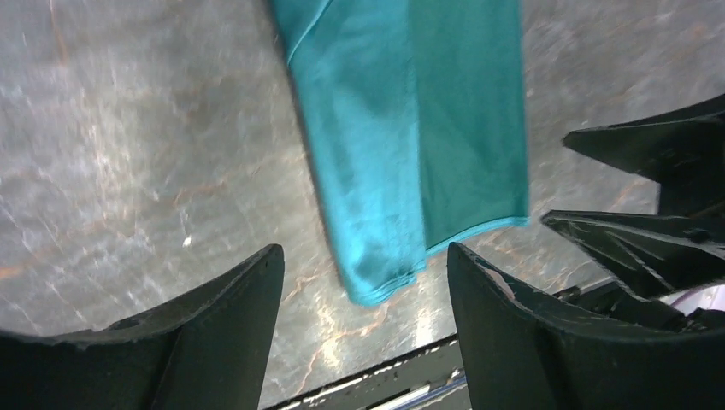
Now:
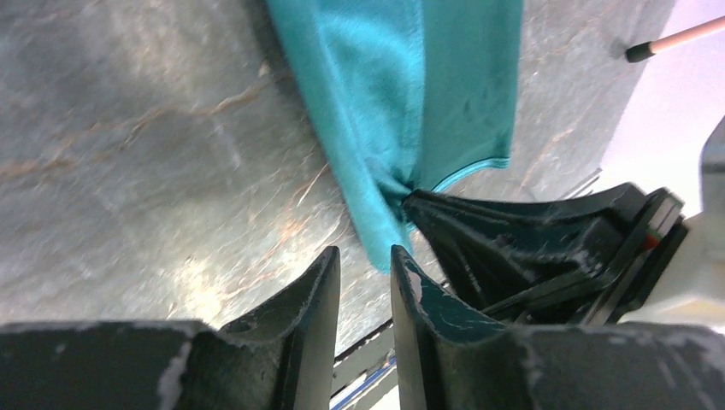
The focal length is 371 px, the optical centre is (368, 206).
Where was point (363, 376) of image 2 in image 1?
[427, 386]
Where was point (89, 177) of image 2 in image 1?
[235, 192]
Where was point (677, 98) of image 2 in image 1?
out of view
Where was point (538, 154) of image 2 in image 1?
[613, 196]
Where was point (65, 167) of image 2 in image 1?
[226, 187]
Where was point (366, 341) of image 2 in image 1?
[426, 350]
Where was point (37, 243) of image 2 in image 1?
[210, 225]
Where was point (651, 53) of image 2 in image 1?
out of view
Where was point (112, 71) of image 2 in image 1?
[249, 140]
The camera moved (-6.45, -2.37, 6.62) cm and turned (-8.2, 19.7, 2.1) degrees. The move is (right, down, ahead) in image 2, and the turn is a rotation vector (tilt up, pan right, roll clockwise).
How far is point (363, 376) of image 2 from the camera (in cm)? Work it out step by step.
Match in image 1: (427, 386)
Lens distortion: small
Without the rotation = (427, 386) rotated by (8.2, -19.7, -2.1) degrees = (304, 324)
Disparity in x = 304 - 363 = -59 px
Pixels from centre = 304 - 368 = -64 px
Depth = (focal length * move right - pixels from centre * move ahead) / disparity = (371 * (-6.45) - (-64) * 6.62) / (-59) = (-2392.95 - (-423.68)) / (-59) = -1969.27 / (-59) = 33.4 cm
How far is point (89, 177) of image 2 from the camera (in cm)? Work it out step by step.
Match in image 1: (235, 192)
Lens distortion: small
Without the rotation = (235, 192) rotated by (8.2, -19.7, -2.1) degrees = (57, 137)
Disparity in y = 137 - 177 = -40 px
Pixels from centre = 137 - 206 = -69 px
Depth = (focal length * move down - pixels from centre * move ahead) / disparity = (371 * (-2.37) - (-69) * 6.62) / (-40) = (-879.27 - (-456.78)) / (-40) = -422.49 / (-40) = 10.6 cm
